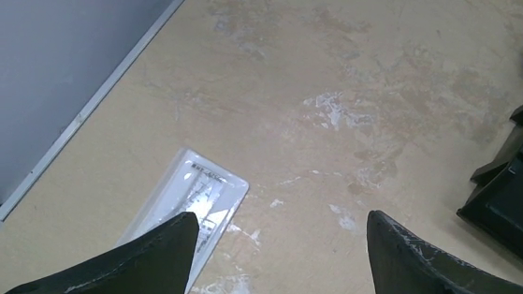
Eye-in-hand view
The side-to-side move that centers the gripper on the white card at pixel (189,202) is 10.1 centimetres left.
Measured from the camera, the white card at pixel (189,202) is 35.7 centimetres away.
